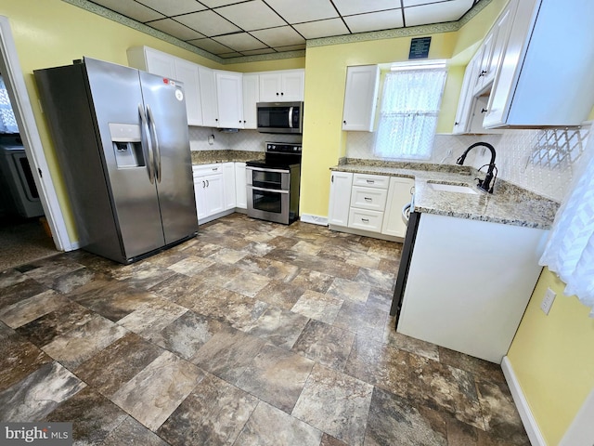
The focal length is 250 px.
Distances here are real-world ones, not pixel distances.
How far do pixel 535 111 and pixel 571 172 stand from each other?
38cm

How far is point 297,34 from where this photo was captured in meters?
3.27

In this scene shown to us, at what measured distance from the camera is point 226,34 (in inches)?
131

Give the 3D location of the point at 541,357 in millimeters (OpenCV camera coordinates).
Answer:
(1211, 664, 1234)

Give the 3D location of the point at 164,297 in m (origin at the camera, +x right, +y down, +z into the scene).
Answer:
(-1.12, 0.63, 2.12)

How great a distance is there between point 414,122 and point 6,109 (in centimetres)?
586

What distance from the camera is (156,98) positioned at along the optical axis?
252 cm

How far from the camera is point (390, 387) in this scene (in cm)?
141

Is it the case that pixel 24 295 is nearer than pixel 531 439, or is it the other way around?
pixel 531 439

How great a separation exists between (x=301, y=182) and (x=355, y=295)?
2228 mm

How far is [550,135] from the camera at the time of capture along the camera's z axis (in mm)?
1541

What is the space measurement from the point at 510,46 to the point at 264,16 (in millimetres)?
2470

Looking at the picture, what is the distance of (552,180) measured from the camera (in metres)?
1.46

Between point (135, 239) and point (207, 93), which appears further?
point (207, 93)

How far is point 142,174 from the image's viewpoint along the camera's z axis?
2523mm

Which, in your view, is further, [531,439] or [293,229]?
[293,229]

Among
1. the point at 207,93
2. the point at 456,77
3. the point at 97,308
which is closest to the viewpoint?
the point at 97,308

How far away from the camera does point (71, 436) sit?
43.9 inches

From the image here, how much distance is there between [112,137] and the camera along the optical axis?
2248mm

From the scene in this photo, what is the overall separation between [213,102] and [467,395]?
4.42 m

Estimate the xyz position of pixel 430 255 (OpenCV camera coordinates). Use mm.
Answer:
(862, 207, 1614)

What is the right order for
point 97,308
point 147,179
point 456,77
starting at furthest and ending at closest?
point 456,77, point 147,179, point 97,308

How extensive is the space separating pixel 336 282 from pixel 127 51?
3616mm
